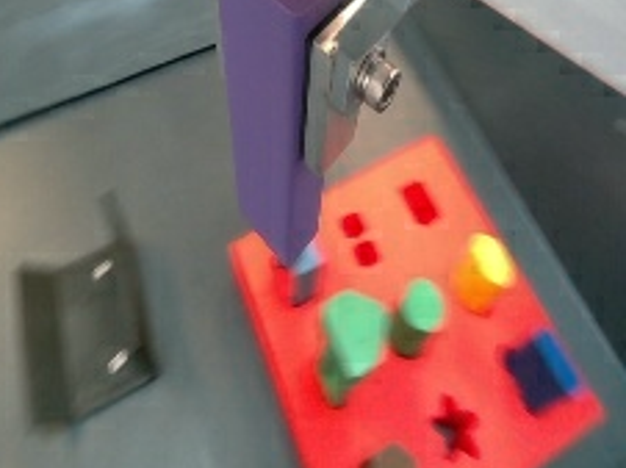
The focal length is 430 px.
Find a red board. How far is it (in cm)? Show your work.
Location: (400, 400)
Edge pixels: (289, 417), (527, 286)
Apparent size = √((527 − 289)² + (417 − 286)²) = 272 px
Physical size ≈ 23.0 cm
Depth = focal length × physical size ÷ apparent size = 430 × 23.0 ÷ 272 = 36.4 cm
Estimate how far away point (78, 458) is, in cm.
38.3
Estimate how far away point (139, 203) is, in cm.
48.5
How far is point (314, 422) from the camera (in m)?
0.344
